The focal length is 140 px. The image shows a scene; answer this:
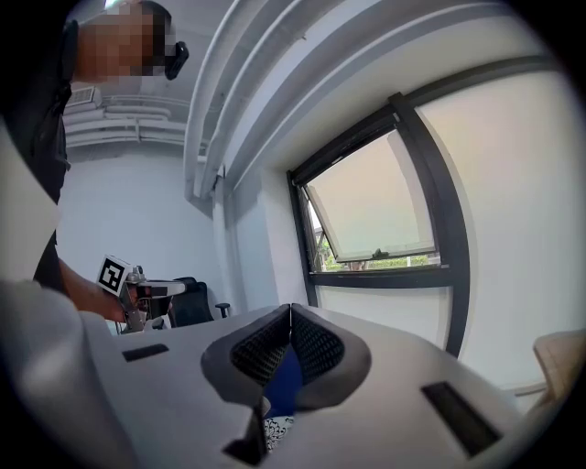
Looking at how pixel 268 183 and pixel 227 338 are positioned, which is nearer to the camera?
pixel 227 338

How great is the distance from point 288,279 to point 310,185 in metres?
0.711

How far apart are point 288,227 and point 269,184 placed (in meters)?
0.325

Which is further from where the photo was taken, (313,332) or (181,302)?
(181,302)

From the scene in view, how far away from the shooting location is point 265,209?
2.822ft

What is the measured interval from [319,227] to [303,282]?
422 millimetres

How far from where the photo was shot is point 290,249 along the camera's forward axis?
0.930 meters

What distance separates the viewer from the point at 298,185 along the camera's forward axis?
1010 mm

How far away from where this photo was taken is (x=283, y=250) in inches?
35.21

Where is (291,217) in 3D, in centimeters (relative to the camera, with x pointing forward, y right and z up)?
(98.1, -2.0, 11.5)

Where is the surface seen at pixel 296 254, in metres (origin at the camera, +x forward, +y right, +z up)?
(0.954, 0.013, -0.143)

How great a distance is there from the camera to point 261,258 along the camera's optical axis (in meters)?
0.927

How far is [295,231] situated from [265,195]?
0.319 meters

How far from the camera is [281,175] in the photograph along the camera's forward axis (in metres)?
0.984

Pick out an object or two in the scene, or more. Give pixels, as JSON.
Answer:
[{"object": "blue chair", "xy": [283, 384]}]

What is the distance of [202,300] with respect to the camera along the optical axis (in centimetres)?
116.9

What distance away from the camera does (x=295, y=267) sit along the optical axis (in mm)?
929

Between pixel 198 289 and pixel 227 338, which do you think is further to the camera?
pixel 198 289
